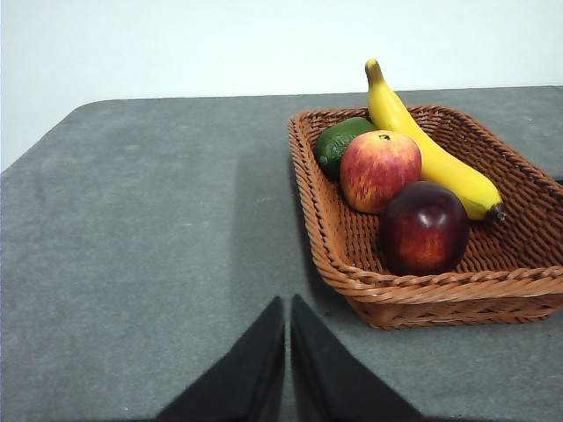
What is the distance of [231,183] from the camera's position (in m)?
0.432

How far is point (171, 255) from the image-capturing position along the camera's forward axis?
32.8cm

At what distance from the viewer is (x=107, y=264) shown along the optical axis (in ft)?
1.042

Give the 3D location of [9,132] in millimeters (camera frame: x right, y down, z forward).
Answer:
(-481, -137, 691)

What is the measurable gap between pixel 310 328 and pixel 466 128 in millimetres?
381

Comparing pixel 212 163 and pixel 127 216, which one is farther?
pixel 212 163

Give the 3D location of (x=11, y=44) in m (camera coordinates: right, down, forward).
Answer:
(-0.431, -0.262, 0.622)

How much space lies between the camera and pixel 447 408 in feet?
0.716

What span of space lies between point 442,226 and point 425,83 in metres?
0.545

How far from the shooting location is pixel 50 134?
55.1cm

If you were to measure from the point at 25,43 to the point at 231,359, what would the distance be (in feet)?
2.400

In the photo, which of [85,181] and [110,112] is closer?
[85,181]

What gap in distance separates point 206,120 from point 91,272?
0.347m

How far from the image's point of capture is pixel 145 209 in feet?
1.265

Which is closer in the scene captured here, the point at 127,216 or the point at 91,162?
the point at 127,216

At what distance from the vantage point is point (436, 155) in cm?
37.3

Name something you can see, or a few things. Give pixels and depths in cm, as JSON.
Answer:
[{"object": "plum", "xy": [423, 227], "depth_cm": 26.5}, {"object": "apple", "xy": [381, 170], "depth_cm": 32.4}]

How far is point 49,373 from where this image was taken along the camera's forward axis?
9.26 inches
